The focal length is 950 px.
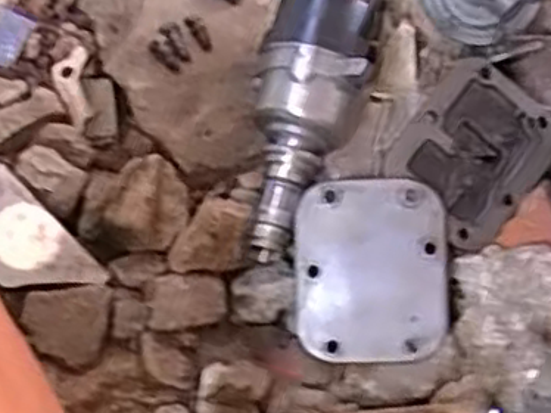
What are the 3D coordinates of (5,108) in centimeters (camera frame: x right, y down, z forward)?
(-18.1, -6.6, 64.7)

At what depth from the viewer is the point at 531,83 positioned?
0.661m

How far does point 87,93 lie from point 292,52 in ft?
0.508

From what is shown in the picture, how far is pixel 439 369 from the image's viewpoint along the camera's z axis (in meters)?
0.587

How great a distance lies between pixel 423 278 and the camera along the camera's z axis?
0.587m

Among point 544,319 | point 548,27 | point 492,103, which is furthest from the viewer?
point 548,27

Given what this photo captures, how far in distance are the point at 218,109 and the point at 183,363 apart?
172 millimetres

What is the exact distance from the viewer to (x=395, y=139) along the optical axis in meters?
0.625

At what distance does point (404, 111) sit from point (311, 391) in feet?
0.646

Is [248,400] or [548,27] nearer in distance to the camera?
[248,400]

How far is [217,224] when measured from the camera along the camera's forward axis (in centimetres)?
59.9

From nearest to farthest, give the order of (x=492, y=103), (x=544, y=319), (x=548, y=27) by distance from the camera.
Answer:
(x=544, y=319) → (x=492, y=103) → (x=548, y=27)

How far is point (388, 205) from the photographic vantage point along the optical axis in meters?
0.589

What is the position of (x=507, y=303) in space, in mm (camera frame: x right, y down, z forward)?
(142, 59, 573)

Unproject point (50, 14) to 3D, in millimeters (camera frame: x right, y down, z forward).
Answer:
(-160, -137, 684)

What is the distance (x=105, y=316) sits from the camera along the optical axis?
0.607m

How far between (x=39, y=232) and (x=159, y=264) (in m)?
0.079

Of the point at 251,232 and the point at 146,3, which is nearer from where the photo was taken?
the point at 251,232

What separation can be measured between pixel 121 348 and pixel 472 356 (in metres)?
0.220

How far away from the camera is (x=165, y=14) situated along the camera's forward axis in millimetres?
658

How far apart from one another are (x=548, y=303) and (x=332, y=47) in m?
0.204

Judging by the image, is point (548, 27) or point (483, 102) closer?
point (483, 102)

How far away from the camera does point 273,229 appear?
59.5 cm
